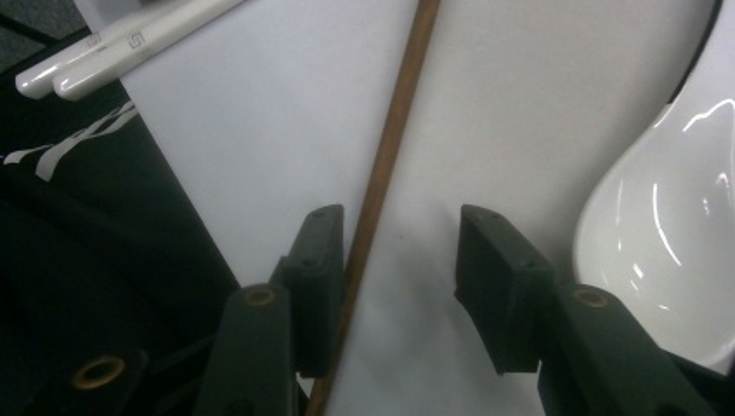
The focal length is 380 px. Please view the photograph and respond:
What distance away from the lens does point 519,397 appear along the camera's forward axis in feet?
0.359

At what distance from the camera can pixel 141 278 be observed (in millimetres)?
152

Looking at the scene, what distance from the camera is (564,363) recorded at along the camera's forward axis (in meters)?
0.060

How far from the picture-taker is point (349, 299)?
11.6cm

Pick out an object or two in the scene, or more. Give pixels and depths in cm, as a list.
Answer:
- single brown chopstick [390, 137]: 11.8 cm
- white ceramic spoon [666, 252]: 9.8 cm

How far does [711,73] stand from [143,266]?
202 mm

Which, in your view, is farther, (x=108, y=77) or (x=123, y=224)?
(x=123, y=224)

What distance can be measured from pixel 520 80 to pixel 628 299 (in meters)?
0.070

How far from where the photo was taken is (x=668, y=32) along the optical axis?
0.115m

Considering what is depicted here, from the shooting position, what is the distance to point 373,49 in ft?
0.405

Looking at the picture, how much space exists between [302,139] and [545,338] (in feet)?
0.293

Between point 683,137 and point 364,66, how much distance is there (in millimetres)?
94

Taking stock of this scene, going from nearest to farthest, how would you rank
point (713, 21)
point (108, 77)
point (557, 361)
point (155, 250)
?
point (557, 361) → point (713, 21) → point (108, 77) → point (155, 250)

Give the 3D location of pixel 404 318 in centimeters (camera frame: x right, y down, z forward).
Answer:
(1.1, 3.3, 11.4)

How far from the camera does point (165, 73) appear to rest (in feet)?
0.425

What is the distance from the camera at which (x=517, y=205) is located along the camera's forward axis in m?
0.115

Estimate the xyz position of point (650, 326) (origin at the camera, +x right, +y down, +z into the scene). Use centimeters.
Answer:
(6.9, 2.9, 9.1)

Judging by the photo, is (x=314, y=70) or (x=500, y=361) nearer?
(x=500, y=361)
